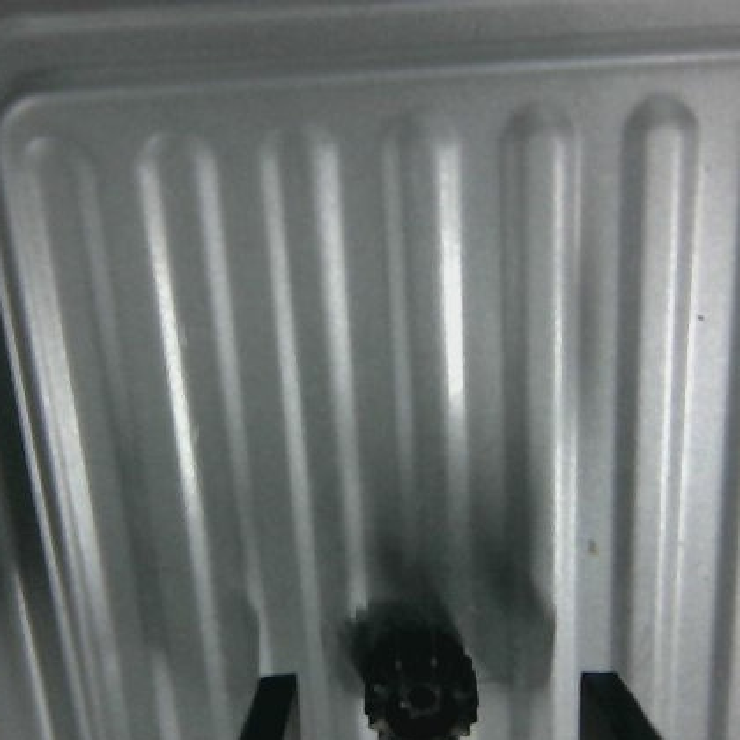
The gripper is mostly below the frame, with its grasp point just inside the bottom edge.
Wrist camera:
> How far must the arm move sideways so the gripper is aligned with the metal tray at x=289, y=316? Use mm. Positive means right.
-27
